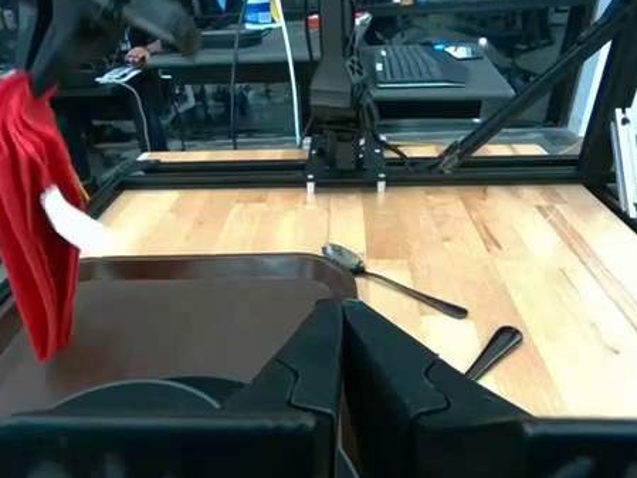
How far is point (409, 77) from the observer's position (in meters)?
1.00

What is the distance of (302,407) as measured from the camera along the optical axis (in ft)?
0.20

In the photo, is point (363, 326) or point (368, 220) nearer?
point (363, 326)

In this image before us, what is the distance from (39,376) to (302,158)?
1.781 feet

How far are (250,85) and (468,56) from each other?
581 millimetres

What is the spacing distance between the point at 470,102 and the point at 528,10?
2926mm

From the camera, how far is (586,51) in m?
0.62

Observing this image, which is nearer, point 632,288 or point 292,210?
point 632,288

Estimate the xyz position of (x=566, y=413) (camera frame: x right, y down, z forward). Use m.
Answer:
(0.191, 0.135, 0.364)

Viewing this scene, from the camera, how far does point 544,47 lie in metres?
3.42

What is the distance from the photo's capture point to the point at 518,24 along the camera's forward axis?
3360 mm

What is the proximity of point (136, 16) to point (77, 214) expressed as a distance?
15.0 cm

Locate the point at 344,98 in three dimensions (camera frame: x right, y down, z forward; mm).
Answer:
(34, -193, 635)

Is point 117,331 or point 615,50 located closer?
point 117,331

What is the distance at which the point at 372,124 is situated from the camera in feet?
2.24

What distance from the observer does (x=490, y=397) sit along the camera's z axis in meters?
0.06

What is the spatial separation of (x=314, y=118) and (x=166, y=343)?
1.317 feet

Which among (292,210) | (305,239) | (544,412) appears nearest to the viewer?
(544,412)

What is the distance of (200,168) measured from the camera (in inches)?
30.91

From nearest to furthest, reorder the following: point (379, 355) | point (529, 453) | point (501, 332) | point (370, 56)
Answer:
1. point (529, 453)
2. point (379, 355)
3. point (501, 332)
4. point (370, 56)

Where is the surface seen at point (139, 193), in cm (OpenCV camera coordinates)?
(-29.4, -7.4, 73.6)

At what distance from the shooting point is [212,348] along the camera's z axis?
0.43m

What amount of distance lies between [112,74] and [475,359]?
6.349ft
